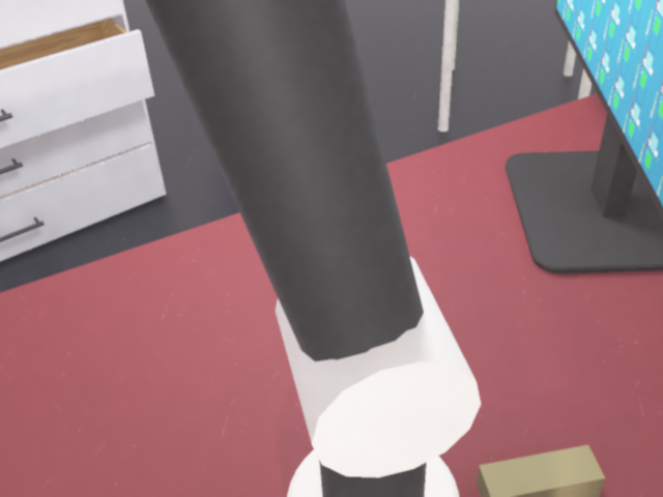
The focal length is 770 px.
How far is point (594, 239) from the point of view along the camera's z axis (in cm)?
83.0

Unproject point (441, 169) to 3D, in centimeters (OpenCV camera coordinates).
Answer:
(13.8, -9.9, 95.9)

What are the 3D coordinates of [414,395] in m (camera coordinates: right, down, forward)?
(0.046, 0.080, 0.420)

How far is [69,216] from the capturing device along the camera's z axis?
1.91 metres

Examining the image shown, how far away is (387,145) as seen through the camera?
86.29 inches

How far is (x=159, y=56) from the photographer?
2670 mm

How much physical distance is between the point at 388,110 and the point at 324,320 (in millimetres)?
2007

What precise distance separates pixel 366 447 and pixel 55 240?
1646mm

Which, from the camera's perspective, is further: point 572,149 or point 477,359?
point 572,149

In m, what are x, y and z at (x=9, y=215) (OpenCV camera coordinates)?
(-0.746, -0.076, 1.811)

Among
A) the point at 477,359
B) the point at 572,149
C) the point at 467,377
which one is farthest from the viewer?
the point at 572,149

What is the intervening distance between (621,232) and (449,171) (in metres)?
0.22

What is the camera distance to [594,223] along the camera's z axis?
85.1cm

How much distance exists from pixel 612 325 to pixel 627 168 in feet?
0.59

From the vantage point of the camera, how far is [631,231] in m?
0.84

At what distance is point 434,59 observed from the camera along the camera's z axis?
258.1 centimetres

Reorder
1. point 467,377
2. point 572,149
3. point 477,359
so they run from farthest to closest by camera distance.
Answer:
point 572,149 > point 477,359 > point 467,377

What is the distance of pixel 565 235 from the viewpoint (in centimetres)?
83.7

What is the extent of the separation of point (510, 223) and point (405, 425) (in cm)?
48.4

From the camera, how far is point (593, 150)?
3.150 ft

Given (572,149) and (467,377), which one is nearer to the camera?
(467,377)

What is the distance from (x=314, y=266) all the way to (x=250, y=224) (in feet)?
0.12
